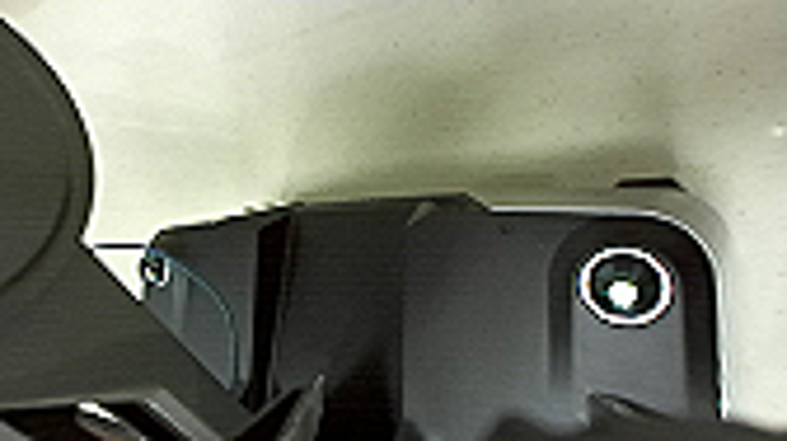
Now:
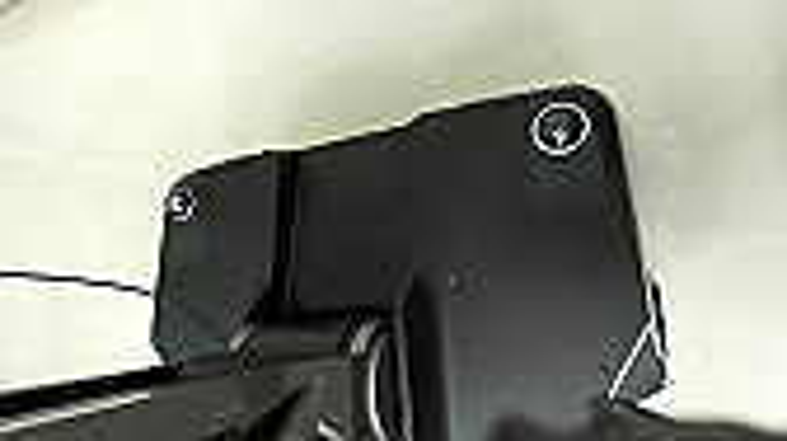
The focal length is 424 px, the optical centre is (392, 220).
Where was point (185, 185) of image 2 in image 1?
[159, 246]
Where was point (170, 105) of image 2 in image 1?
[174, 98]
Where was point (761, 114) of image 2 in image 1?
out of view
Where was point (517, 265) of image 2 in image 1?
out of view
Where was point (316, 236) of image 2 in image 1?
[302, 327]
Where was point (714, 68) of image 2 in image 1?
out of view
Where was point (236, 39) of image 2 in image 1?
[240, 25]
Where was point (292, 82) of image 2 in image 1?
[301, 84]
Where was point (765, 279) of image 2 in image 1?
out of view
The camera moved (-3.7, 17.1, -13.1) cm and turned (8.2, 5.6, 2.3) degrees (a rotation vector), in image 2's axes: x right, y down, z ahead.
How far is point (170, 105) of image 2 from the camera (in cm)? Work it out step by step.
Match in image 1: (174, 98)
Lens distortion: small
With the camera's turn undone = (174, 98) rotated by (-8.2, -5.6, -2.3) degrees = (122, 166)
Shift in y = 166 - 105 = 61 px
Pixels from centre = 166 - 220 = -54 px
Depth = (focal length × move down - pixels from centre × move ahead) / shift = (424 × 17.1 - (-54) × (-13.1)) / 61 = (7250.4 - 707.4) / 61 = 6543 / 61 = 107.3 cm
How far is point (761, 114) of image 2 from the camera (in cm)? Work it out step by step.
Match in image 1: out of view, so can't triangulate
Depth ≈ 59.1 cm
